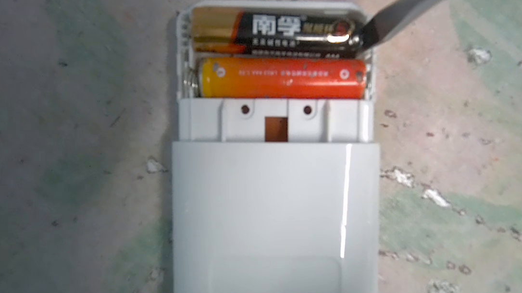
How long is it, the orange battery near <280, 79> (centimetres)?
About 4.3 cm
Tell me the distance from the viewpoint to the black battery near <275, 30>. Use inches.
About 3.2 in
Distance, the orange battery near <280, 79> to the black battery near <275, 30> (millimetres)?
About 12 mm
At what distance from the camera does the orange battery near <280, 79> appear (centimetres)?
About 8.1 cm
